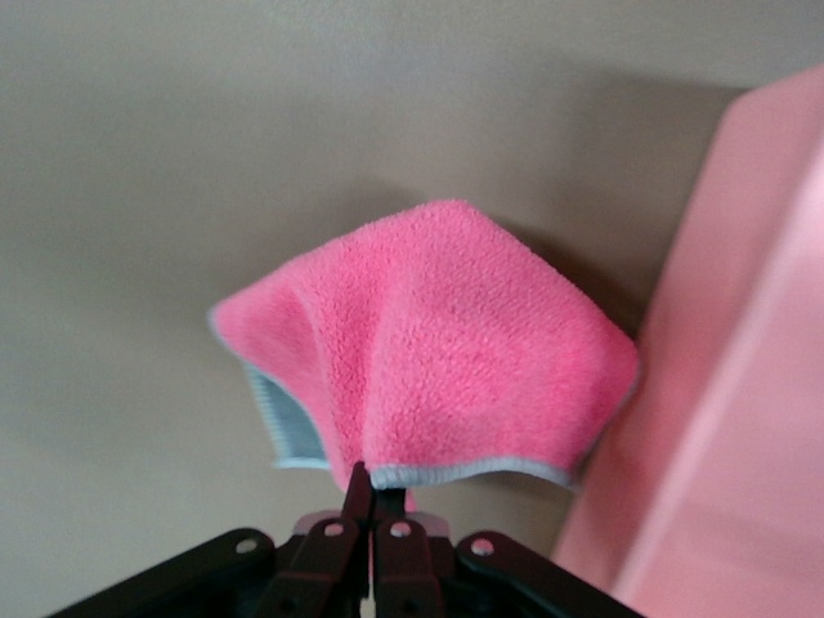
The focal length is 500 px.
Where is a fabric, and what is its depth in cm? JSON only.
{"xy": [419, 346], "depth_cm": 15.5}
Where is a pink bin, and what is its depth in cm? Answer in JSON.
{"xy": [697, 518], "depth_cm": 25.2}
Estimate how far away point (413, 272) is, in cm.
16.6
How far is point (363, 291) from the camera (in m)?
0.168
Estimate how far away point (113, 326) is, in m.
0.293
